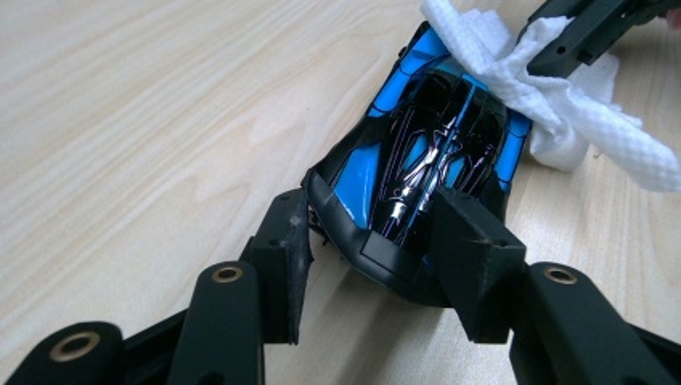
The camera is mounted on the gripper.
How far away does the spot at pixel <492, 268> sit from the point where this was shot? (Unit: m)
0.068 metres
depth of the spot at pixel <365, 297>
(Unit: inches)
5.1 inches
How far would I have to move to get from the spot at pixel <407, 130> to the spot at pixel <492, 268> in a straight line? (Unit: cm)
5.8 centimetres
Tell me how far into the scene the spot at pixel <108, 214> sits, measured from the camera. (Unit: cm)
14.0 centimetres
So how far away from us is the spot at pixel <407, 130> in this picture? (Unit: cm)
11.3 centimetres
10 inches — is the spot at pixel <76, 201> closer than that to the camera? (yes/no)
Yes
